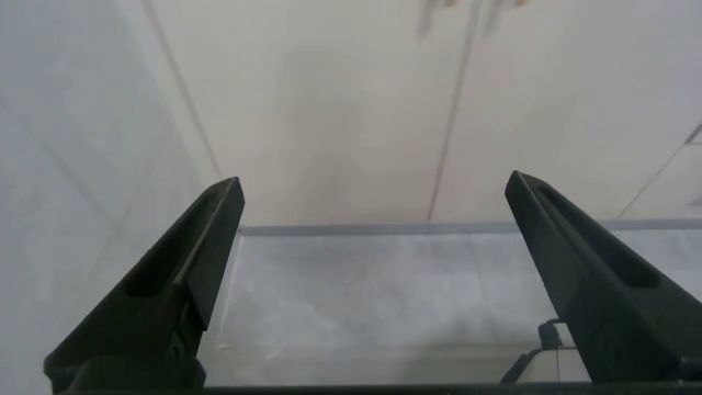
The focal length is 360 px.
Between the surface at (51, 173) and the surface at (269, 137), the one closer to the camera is the surface at (51, 173).
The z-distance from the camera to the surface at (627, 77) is 500 millimeters.
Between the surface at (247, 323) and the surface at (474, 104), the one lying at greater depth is the surface at (247, 323).
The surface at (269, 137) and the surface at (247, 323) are 376 millimeters apart.
